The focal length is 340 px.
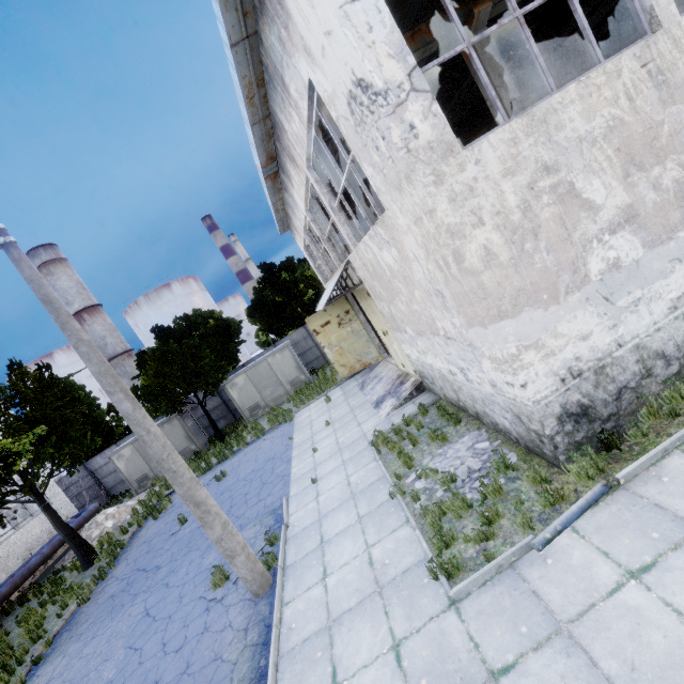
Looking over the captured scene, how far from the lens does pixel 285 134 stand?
31.2 ft

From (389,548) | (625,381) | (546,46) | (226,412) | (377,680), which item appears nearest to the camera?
(377,680)

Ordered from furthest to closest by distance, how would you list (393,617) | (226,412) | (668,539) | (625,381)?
(226,412) > (625,381) > (393,617) > (668,539)

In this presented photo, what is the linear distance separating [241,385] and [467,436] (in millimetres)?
18672

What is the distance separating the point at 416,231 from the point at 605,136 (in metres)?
3.19

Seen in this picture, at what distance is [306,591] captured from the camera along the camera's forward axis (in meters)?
6.68

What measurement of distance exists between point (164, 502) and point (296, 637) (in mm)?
14332

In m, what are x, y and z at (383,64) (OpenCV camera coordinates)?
(0.58, -3.92, 4.83)

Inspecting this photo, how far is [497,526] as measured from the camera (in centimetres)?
560

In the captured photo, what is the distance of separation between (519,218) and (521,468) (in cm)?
448

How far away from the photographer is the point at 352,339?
58.4ft

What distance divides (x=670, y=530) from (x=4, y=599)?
78.8ft

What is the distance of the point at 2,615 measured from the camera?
647 inches

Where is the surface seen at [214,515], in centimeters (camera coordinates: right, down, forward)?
(-265, 361, 711)

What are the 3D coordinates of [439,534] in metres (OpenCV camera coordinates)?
(1.62, 3.19, 5.65)

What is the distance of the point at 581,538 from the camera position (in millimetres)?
4691

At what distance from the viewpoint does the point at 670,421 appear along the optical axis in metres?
5.54

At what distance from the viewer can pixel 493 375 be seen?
6.17 metres

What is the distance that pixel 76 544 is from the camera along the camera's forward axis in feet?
50.4

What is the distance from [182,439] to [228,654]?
64.4 ft

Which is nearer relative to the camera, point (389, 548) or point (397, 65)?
point (397, 65)

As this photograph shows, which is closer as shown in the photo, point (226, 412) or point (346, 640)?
point (346, 640)

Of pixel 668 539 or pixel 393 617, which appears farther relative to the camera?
pixel 393 617
